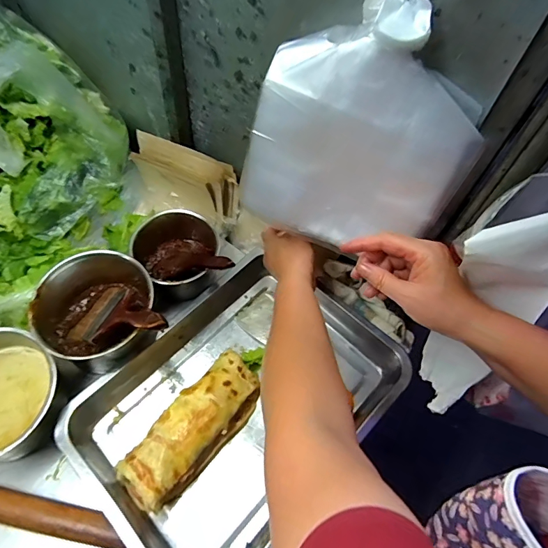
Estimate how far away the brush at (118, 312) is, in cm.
53.2
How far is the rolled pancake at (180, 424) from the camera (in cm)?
51.9
